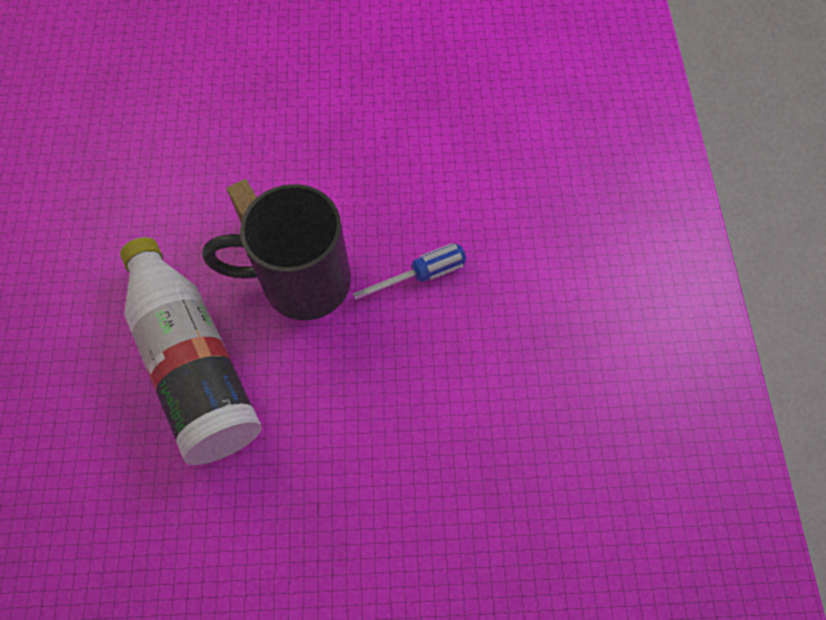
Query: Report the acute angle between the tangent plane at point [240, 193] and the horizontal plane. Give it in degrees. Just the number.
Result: 1
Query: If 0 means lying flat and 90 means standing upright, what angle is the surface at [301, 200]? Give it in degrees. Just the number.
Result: 90
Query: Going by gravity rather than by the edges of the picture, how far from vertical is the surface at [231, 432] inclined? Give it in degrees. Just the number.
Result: 1
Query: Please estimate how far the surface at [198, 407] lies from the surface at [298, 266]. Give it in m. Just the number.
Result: 0.119
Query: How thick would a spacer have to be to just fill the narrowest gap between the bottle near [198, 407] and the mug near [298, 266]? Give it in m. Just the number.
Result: 0.017
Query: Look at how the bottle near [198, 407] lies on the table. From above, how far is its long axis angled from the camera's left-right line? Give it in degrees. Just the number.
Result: 62
